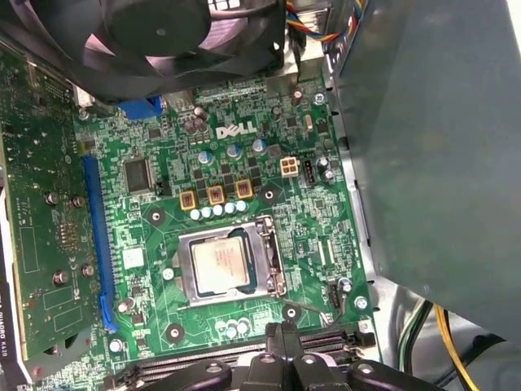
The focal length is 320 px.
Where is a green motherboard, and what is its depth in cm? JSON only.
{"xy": [232, 239], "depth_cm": 20.1}
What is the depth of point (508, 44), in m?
0.069
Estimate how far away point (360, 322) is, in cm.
19.9
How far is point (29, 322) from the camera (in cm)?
14.1
